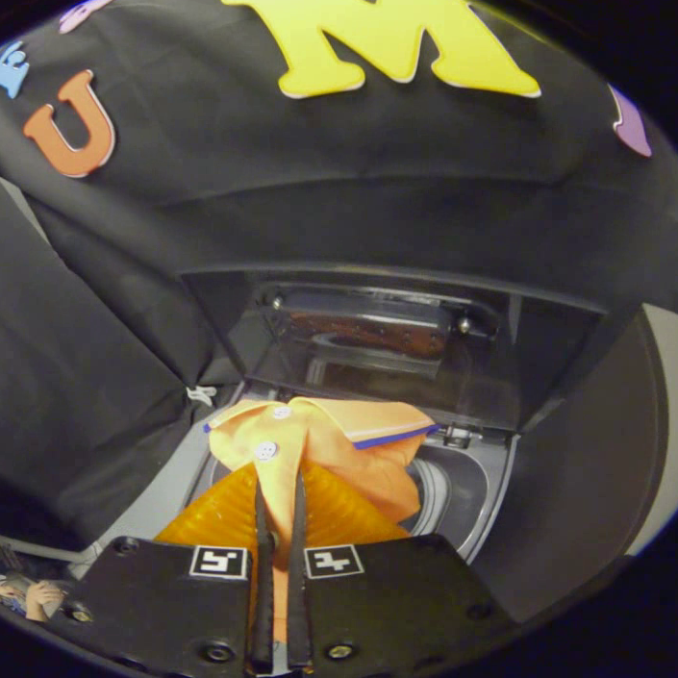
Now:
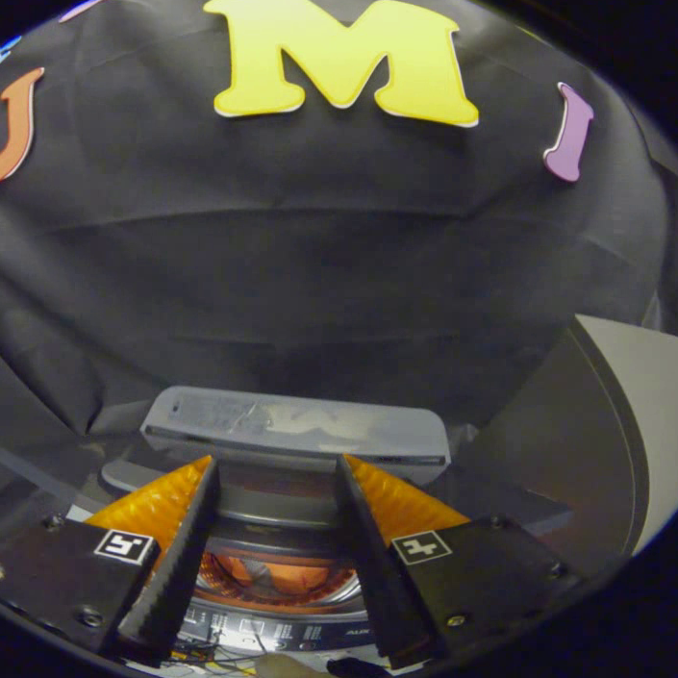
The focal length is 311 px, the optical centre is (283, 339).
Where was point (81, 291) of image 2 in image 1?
[191, 257]
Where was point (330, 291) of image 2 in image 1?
[428, 254]
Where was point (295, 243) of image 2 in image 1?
[391, 209]
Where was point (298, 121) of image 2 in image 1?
[366, 98]
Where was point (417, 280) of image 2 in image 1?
[510, 245]
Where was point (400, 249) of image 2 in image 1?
[491, 215]
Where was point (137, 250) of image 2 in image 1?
[241, 219]
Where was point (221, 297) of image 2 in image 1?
[326, 259]
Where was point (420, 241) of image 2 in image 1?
[509, 208]
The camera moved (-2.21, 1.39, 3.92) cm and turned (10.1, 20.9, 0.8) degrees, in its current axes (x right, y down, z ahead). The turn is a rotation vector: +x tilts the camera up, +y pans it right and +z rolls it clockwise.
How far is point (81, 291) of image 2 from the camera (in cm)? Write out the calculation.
Match in image 1: (191, 257)
Lens distortion: too large to triangulate
Estimated depth ≈ 55.0 cm
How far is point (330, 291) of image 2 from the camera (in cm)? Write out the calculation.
Match in image 1: (428, 254)
Lens distortion: too large to triangulate
Estimated depth ≈ 54.8 cm
